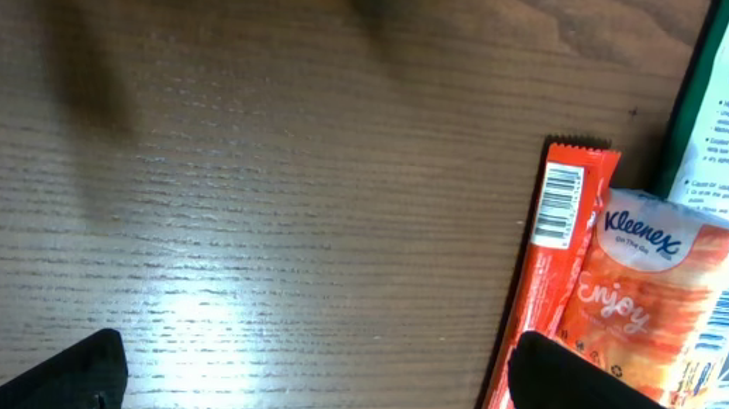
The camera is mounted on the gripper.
> Suppose the orange stick pack at column 550, row 294 gets flicked horizontally so it leaves the picture as soon as possible. Does it go left or right?
right
> To centre the Kleenex packet at column 649, row 308, which direction would be counterproductive to pan, left or right?
left
